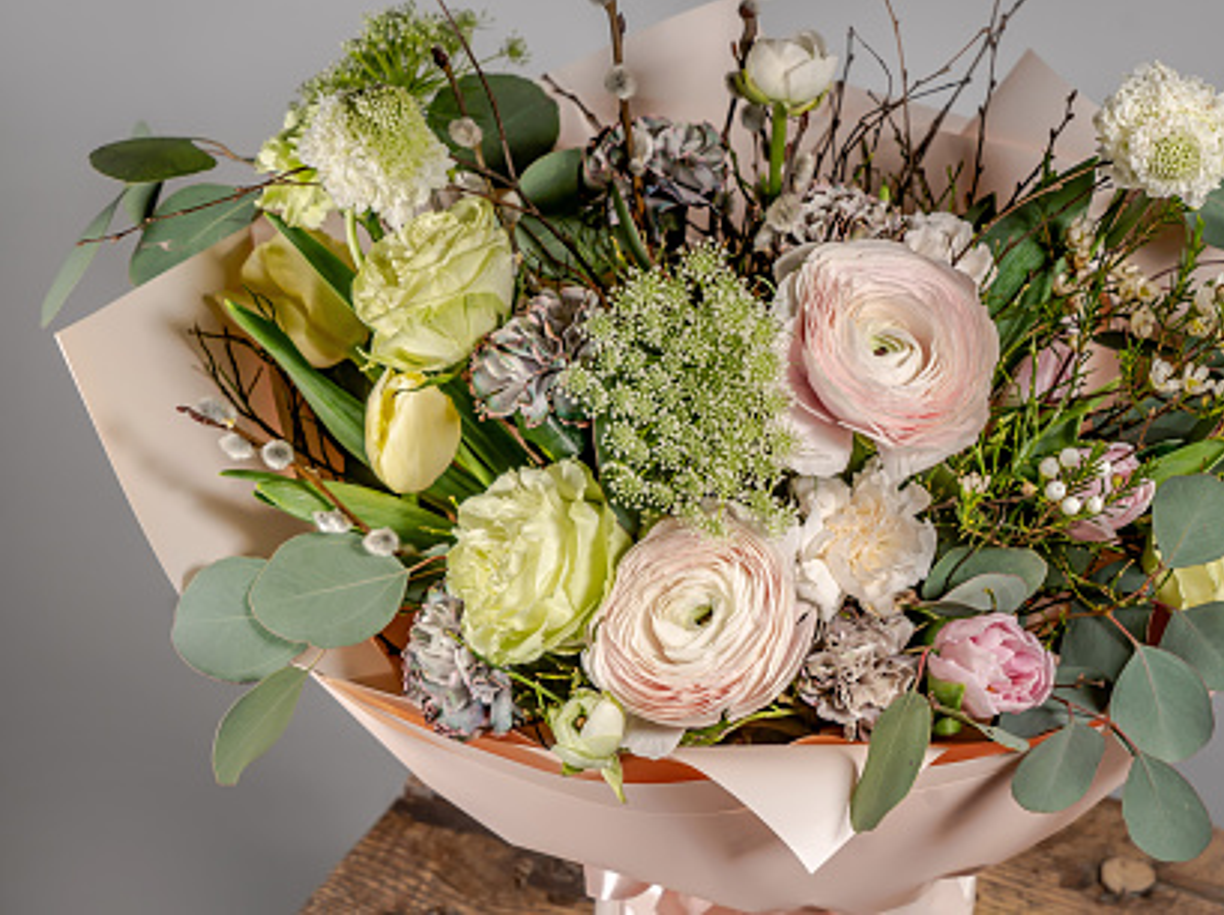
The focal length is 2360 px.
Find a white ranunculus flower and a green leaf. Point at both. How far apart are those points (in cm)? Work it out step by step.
White ranunculus flower: pixel (698, 626), depth: about 85.9 cm
Green leaf: pixel (354, 500), depth: about 92.9 cm
Difference in the image plane: about 14.4 cm
Depth difference = 92.9 - 85.9 = 7.0 cm
Distance = sqrt(difference in the image plane^2 + depth difference^2) = sqrt(14.4^2 + 7.0^2) = 16.0 cm
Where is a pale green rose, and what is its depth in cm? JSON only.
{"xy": [534, 560], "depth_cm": 84.9}
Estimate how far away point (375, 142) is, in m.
0.84
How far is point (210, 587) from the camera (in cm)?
92.2
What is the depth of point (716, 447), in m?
0.84
